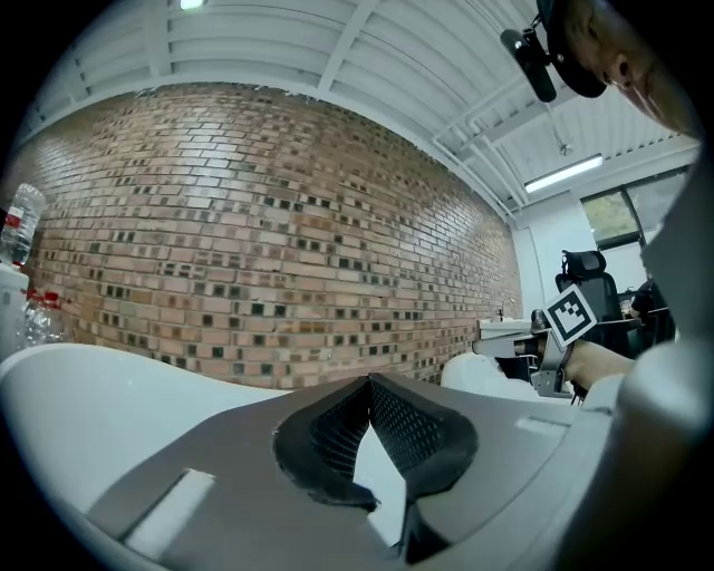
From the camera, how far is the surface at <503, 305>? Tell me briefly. The depth is 1.58 m.
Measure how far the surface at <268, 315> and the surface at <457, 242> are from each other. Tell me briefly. 1.44 m
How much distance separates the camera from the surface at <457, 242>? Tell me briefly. Estimated at 1.27 m.
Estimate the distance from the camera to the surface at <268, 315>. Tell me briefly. 0.61 m from the camera.
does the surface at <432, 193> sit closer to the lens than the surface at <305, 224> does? No.
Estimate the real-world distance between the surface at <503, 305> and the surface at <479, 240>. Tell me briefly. Just about 0.81 m.
